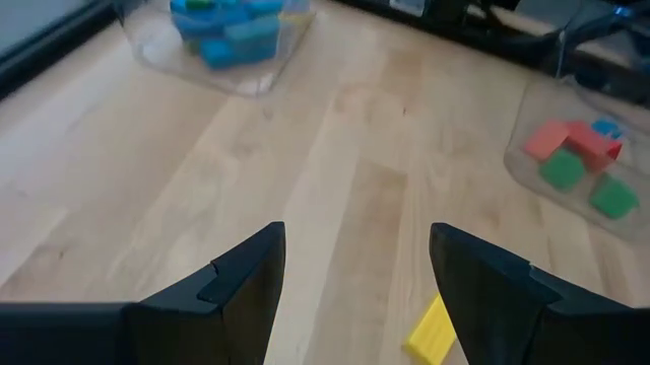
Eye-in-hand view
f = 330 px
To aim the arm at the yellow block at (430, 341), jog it 2.2 inches right and 4.5 inches down.
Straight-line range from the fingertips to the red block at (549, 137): 13.9 inches.
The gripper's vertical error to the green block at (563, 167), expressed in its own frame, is 1.7 inches down.
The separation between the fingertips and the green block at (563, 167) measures 13.3 inches.
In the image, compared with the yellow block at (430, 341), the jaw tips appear higher.
